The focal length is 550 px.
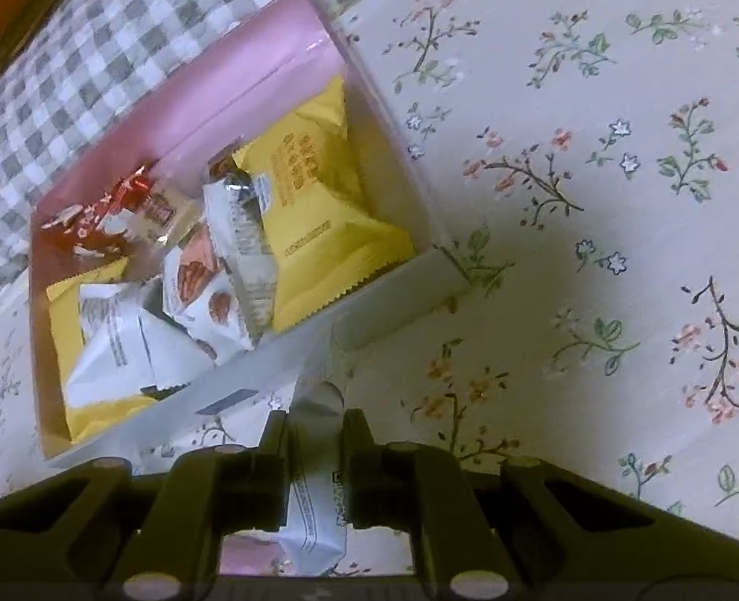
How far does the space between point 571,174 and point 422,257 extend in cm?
8.9

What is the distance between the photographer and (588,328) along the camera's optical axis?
0.692 ft

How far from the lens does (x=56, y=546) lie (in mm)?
57

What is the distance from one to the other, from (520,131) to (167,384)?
21.0 centimetres

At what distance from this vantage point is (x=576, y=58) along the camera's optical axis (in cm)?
24.6

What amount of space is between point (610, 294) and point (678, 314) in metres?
0.030

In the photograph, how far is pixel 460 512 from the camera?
2.91 inches

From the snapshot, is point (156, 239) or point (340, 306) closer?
point (340, 306)

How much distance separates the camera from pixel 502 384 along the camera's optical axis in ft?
0.721

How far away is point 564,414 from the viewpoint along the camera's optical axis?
206 mm

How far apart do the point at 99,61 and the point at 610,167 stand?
0.328 metres

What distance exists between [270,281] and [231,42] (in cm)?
16.4

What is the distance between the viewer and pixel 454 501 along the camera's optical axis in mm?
77

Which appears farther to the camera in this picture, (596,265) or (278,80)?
(278,80)

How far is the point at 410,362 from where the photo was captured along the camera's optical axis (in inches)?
9.41

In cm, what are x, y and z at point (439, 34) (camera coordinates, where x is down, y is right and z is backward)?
(-14.8, 4.2, -28.4)

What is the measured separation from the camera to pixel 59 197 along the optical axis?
342 millimetres

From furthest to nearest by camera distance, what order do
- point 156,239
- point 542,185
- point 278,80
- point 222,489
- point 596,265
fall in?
point 278,80, point 156,239, point 542,185, point 596,265, point 222,489

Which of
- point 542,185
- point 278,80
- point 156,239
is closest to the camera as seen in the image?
point 542,185

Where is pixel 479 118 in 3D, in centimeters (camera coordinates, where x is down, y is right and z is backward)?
(-8.9, 5.5, -25.9)

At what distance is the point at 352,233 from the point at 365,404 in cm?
7.6

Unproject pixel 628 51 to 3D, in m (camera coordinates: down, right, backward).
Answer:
(-0.122, 0.132, -0.235)
